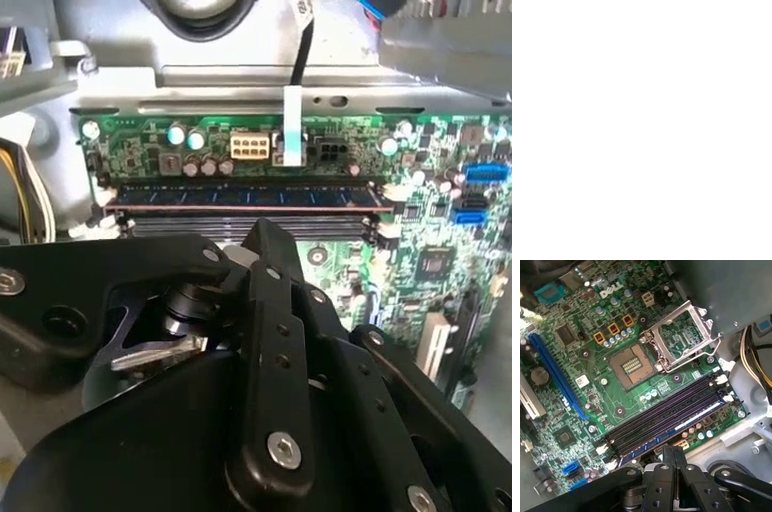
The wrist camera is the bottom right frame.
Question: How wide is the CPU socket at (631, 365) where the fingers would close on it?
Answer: 1.6 inches.

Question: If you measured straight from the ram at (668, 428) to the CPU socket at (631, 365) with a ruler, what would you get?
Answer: 3.2 inches.

